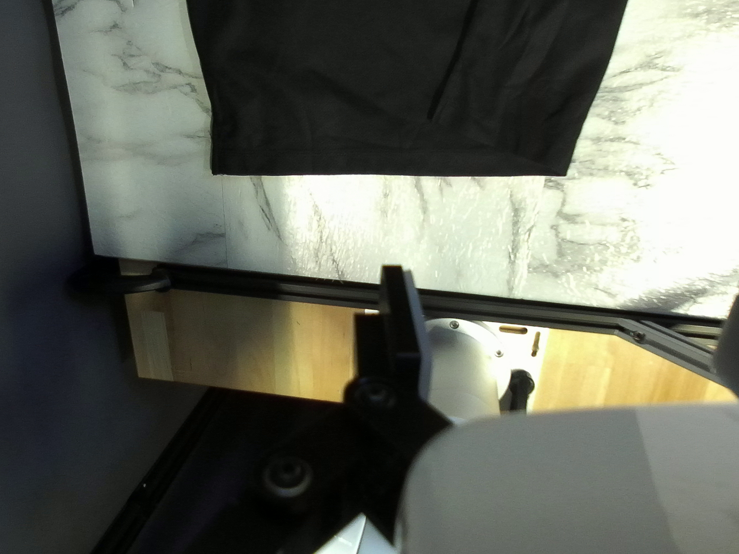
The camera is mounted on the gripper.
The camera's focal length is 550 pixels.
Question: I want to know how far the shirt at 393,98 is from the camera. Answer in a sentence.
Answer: The depth is 500 millimetres.

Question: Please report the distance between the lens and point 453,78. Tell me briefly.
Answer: Estimated at 486 millimetres.

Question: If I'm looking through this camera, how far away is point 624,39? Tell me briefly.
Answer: 461 millimetres, roughly.

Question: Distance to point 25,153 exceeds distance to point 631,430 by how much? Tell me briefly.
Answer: About 432 millimetres.

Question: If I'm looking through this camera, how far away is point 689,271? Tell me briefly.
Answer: Estimated at 528 millimetres.

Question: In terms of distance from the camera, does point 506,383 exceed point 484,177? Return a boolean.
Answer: true

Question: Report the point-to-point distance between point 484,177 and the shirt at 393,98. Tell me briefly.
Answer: Roughly 110 millimetres in a straight line.

